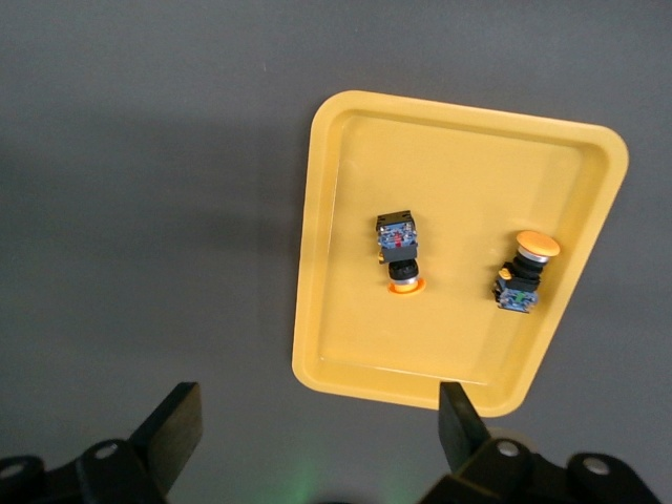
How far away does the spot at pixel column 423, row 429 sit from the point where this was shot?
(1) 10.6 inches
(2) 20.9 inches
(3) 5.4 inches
2

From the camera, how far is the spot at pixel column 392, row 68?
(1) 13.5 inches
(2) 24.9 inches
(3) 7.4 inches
1

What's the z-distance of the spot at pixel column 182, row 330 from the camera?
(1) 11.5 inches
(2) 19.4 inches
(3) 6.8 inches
2

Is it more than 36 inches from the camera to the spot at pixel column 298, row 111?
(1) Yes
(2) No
2

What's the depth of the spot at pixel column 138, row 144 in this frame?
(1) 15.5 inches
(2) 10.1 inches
1

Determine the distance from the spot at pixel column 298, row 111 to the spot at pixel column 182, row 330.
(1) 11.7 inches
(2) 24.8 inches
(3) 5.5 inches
1

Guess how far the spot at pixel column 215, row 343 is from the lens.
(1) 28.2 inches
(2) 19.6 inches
2

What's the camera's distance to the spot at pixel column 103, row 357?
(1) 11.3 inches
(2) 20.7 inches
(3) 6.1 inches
2

